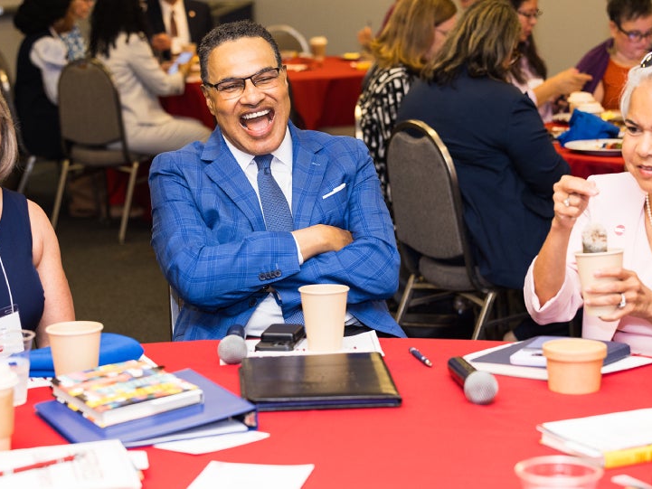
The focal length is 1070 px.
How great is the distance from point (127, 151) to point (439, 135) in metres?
3.02

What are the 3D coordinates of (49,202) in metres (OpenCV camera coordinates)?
(-2.13, -0.33, 8.20)

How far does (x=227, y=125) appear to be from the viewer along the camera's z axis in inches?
107

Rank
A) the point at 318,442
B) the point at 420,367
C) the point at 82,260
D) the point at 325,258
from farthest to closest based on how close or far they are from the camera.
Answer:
the point at 82,260 → the point at 325,258 → the point at 420,367 → the point at 318,442

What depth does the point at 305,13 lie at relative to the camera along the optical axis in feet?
36.1

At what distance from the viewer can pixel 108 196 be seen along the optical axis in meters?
7.39

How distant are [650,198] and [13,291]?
1.47m

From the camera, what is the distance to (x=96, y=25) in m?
6.64

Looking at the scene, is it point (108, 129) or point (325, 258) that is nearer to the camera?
point (325, 258)

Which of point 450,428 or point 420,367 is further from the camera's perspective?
point 420,367

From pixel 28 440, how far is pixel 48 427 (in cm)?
5

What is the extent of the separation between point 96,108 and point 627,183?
455 cm

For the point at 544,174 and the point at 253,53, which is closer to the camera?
the point at 253,53

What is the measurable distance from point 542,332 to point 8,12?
25.7ft

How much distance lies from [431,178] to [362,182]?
991mm

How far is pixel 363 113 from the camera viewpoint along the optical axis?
4.85 metres

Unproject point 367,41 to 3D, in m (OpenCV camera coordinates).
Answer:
(0.31, -1.53, 8.04)

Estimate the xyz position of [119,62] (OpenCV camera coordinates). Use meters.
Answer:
(-1.27, -1.12, 6.57)

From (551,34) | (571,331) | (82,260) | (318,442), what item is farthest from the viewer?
(551,34)

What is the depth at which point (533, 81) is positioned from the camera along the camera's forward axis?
5748 millimetres

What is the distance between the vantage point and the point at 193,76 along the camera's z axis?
721 cm

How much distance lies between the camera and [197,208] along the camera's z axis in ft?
8.69

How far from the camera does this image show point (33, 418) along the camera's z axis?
173 centimetres
